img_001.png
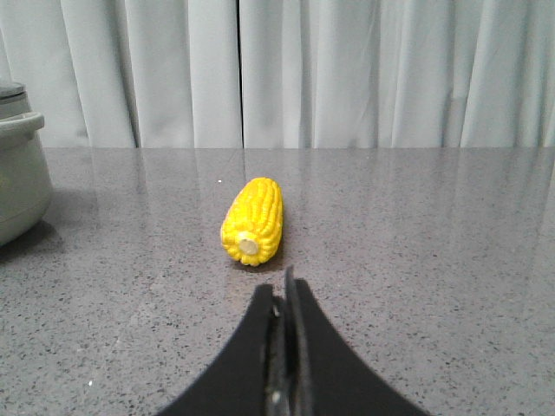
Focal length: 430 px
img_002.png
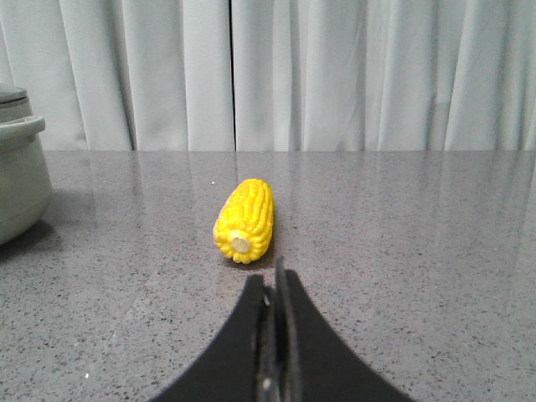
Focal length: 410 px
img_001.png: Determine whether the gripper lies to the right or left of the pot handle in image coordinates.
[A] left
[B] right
B
